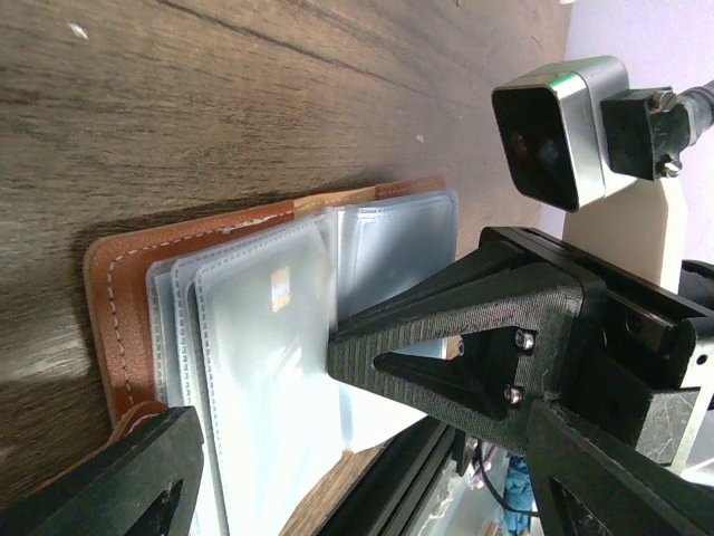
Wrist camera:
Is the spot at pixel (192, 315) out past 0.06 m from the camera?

Yes

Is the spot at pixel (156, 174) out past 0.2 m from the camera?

No

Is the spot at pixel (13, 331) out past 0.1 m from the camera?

No

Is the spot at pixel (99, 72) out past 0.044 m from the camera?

Yes

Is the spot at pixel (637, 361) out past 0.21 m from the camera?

No

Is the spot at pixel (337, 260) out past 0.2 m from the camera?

No

